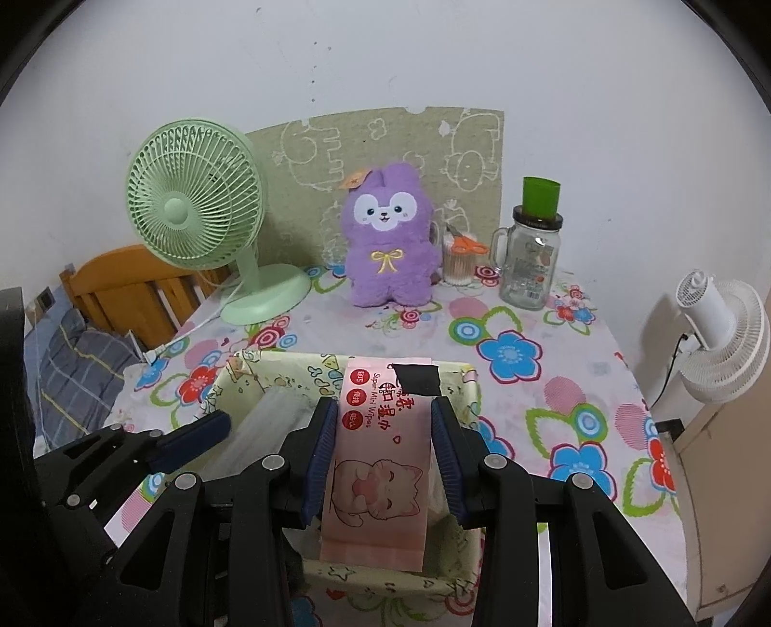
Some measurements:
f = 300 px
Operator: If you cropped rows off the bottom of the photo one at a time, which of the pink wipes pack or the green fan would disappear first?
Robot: the pink wipes pack
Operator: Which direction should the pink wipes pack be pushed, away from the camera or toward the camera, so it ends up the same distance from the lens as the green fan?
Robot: away from the camera
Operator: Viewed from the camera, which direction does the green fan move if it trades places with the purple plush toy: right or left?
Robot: right
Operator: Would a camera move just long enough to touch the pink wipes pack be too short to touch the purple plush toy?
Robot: yes
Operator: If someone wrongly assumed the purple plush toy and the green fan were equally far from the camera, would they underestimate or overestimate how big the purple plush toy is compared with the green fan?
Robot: underestimate
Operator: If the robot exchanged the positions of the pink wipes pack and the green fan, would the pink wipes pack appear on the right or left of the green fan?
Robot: left
